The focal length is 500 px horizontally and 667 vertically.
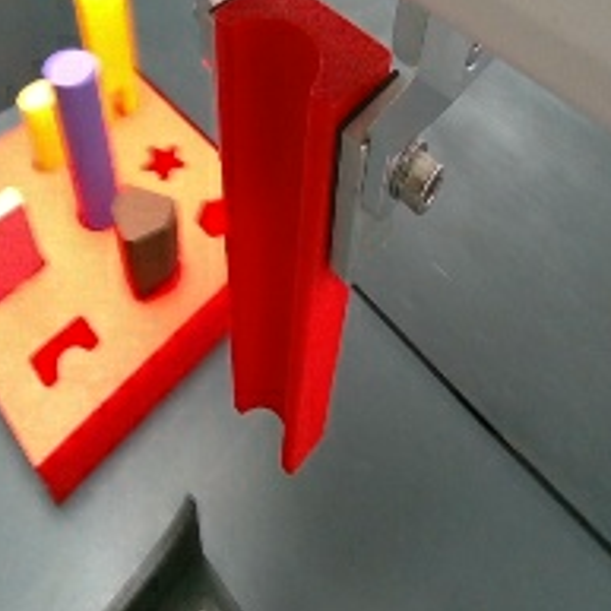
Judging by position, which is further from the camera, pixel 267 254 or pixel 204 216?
pixel 204 216

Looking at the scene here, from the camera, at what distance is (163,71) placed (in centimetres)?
54.1

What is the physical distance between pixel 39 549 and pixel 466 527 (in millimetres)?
293

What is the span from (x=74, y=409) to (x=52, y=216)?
0.453ft

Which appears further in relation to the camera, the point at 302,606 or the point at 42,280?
the point at 42,280

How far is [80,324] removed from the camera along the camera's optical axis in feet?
1.119

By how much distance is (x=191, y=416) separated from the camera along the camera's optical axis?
37.3 centimetres

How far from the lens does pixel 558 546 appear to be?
14.23 inches

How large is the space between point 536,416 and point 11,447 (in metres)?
0.385

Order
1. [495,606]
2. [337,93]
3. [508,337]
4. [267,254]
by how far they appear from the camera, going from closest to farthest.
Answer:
1. [337,93]
2. [267,254]
3. [495,606]
4. [508,337]

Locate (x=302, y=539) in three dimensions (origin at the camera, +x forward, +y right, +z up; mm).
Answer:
(341, -3, -120)

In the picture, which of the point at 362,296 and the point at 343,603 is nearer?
the point at 343,603

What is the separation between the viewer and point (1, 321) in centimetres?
33.4

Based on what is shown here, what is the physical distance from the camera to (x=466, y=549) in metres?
0.353

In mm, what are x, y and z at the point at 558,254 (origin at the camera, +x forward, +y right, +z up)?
(369, 184, 28)

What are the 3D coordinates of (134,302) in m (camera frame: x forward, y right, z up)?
(0.353, -0.125, 0.002)

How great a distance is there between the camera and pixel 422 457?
381 mm

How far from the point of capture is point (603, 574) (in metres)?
0.356

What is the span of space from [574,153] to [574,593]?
230 mm

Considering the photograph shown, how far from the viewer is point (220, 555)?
0.330 metres

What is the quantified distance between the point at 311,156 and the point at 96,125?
0.271m

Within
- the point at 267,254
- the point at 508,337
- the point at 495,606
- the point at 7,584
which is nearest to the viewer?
the point at 267,254

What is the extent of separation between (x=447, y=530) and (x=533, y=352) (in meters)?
0.117
